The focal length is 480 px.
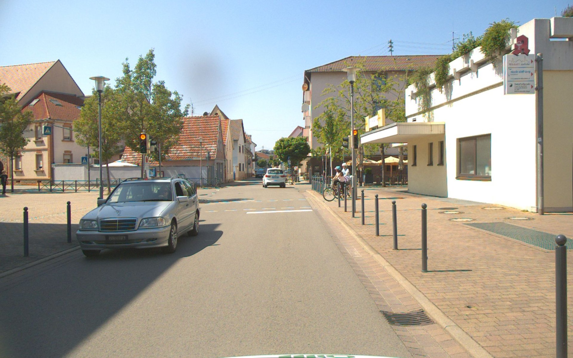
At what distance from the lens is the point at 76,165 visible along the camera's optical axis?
172 ft

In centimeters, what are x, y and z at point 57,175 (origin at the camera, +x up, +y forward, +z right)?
(8, 5372, -2604)

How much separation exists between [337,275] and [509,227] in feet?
18.9

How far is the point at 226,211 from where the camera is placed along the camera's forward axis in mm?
18275

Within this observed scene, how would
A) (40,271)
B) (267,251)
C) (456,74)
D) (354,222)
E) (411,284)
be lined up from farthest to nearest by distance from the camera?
(456,74) > (354,222) > (267,251) > (40,271) > (411,284)

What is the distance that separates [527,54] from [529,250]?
7.14 metres

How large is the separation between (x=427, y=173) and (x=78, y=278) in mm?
18466

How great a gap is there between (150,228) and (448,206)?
35.3 ft

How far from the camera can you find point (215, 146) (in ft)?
175

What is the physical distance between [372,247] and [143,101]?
1924 cm

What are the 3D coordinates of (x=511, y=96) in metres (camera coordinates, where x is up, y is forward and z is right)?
(2.39, 15.18, 6.95)

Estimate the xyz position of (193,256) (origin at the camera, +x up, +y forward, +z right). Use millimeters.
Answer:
(-1391, 8736, -1768)

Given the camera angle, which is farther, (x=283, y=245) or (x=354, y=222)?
(x=354, y=222)

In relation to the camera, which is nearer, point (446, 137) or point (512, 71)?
point (512, 71)

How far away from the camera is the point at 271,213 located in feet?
55.3

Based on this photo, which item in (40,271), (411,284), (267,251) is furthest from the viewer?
(267,251)

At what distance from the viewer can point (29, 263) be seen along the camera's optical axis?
8354 mm

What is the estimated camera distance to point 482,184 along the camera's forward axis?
17.3 metres

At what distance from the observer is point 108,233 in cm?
878

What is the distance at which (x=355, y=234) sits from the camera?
1136 cm

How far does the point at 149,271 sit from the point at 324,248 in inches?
138

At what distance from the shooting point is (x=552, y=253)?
7.93 metres
